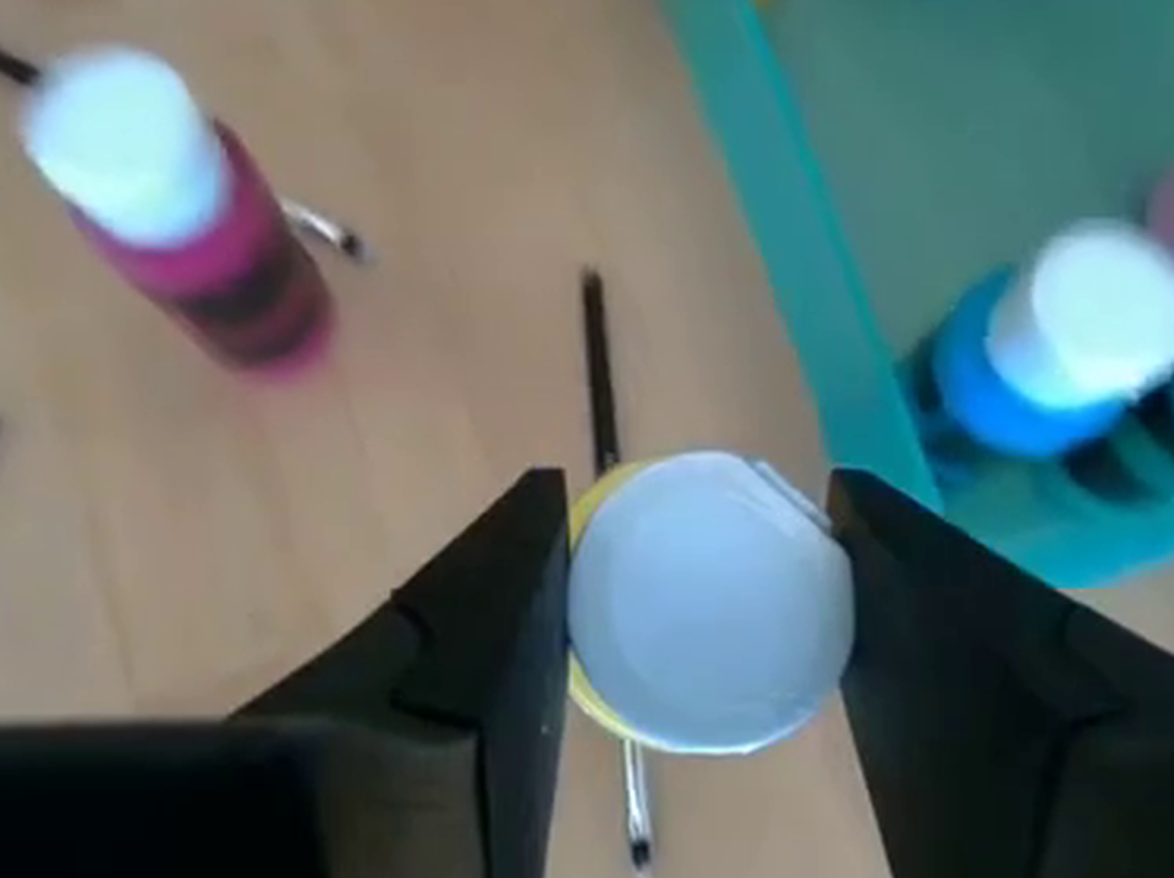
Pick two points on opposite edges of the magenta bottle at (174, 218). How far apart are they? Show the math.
True span ≈ 3.1 cm
Edge pixels: (120, 268), (246, 154)
Apparent span = √((246 − 120)² + (268 − 154)²) = 170 px
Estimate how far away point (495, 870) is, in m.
0.065
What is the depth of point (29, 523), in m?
0.242
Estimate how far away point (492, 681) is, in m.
0.063
